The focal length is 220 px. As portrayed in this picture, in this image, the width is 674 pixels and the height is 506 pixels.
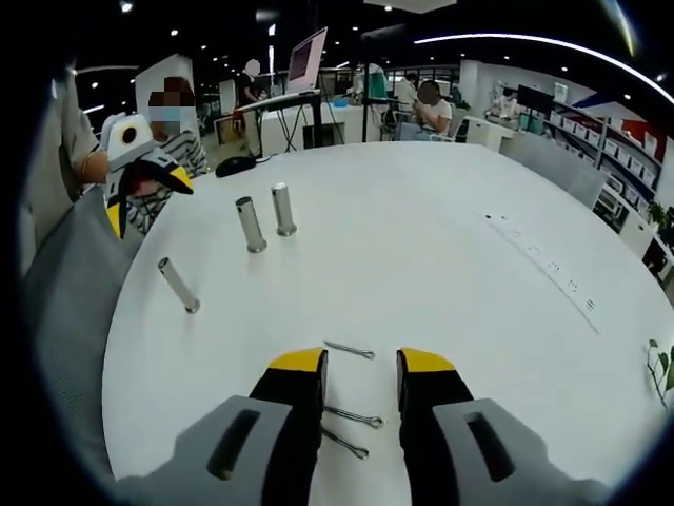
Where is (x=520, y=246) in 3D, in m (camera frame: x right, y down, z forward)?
(0.248, -0.011, 0.259)

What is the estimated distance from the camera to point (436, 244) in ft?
0.851

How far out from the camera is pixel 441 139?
181.7 cm

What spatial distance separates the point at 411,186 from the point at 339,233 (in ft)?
0.645

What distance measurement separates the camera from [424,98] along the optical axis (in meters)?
1.707

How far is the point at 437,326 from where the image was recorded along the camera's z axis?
17.5 centimetres

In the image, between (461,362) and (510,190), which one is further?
(510,190)

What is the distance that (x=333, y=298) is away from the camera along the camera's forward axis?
199mm

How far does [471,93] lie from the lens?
3393 mm

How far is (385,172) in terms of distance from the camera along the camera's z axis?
0.440 m

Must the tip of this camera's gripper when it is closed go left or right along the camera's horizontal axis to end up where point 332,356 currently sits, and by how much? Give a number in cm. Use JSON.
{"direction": "left", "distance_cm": 1.9}

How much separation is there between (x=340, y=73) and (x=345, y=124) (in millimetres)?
3272

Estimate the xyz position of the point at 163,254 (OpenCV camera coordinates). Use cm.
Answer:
(-28.4, 0.1, 24.6)

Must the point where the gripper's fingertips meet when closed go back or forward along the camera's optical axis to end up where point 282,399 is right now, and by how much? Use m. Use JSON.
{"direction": "back", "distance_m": 0.057}

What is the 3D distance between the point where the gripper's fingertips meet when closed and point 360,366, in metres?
0.033

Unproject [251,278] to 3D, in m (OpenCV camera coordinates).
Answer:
(-0.106, 0.026, 0.216)

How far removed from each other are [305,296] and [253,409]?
0.478ft

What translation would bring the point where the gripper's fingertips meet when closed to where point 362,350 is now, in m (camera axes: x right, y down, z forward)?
(0.004, 0.013, 0.035)

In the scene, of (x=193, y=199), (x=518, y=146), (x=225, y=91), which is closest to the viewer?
(x=193, y=199)

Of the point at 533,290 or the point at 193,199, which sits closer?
the point at 533,290

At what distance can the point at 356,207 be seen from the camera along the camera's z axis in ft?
1.072

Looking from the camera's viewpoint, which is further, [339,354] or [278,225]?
[278,225]

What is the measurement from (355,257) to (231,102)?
5.936 metres

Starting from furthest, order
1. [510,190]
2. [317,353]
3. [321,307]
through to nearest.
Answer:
[510,190], [321,307], [317,353]

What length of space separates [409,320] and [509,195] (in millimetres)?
415

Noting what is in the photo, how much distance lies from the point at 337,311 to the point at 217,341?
0.370 ft

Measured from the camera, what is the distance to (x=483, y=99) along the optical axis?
3.262m
